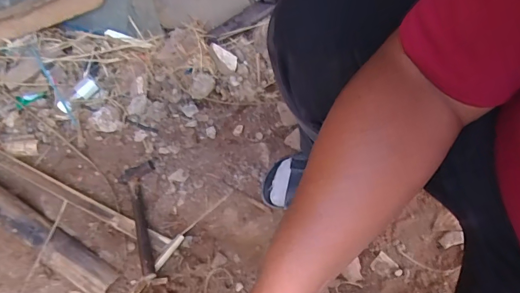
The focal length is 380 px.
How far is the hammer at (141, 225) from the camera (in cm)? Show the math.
Opposite edges: (141, 163), (142, 276)
Physical size parallel to the image plane ~ 22.1 cm
Size in the image = sqrt((142 - 141)**2 + (276 - 163)**2) = 113 px
Depth = focal length * physical size / size in the image = 380 * 22.1 / 113 = 74.3 cm
